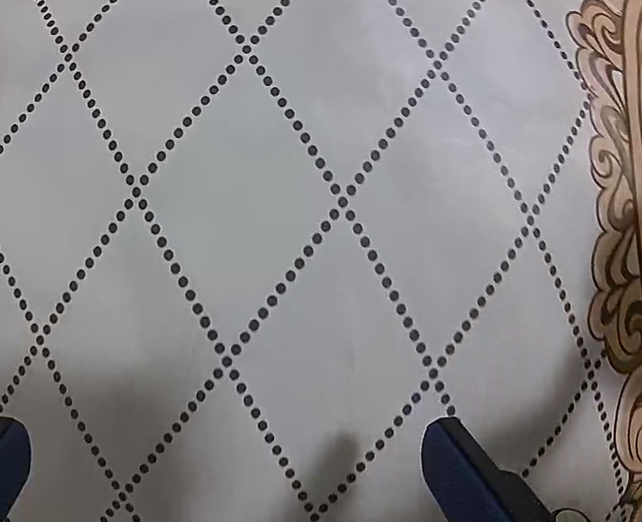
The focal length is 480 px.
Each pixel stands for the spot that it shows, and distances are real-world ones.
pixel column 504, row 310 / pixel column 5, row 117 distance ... 195 mm
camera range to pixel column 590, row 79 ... 164 mm
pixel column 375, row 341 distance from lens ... 152 mm
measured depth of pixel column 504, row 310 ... 156 mm
